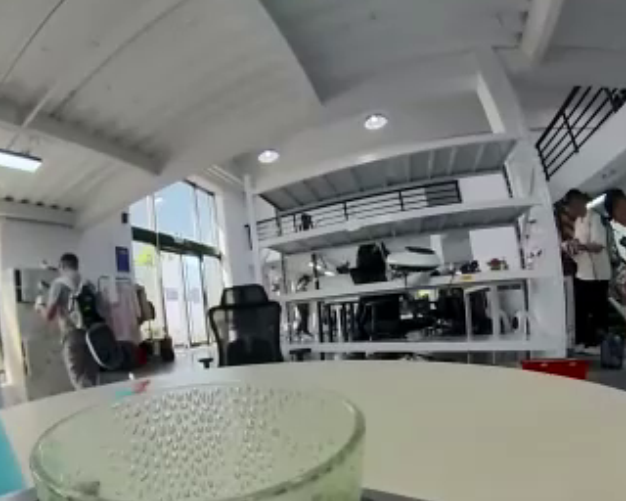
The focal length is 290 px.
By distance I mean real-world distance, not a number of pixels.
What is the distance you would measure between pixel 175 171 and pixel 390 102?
2312 millimetres

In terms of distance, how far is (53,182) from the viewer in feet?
9.547

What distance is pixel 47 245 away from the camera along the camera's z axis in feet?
10.606

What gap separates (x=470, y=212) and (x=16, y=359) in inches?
190.68

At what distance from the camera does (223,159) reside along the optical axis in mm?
3167

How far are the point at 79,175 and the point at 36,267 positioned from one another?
1.421m

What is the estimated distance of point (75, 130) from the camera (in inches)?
87.50

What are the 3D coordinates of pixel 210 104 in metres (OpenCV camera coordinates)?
(-0.861, -1.414, 2.698)

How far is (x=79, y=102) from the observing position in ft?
6.667

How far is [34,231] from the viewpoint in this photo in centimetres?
307.5

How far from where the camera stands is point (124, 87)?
2111mm

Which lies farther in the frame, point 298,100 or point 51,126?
point 298,100

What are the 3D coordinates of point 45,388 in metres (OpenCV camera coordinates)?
(-3.378, 1.611, 2.440)

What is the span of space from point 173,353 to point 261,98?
171.38 inches

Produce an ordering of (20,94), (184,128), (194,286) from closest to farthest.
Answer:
1. (20,94)
2. (184,128)
3. (194,286)

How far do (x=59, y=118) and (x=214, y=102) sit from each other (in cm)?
141.4

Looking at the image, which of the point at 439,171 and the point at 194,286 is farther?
the point at 194,286

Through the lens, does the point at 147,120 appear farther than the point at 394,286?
Yes

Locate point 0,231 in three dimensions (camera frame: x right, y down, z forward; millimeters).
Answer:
(-3967, -607, 2601)

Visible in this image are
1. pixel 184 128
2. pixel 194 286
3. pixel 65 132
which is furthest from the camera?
pixel 194 286

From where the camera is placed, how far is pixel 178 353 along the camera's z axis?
17.023 feet

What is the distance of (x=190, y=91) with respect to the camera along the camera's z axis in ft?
8.013

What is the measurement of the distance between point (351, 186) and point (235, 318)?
4.649 feet
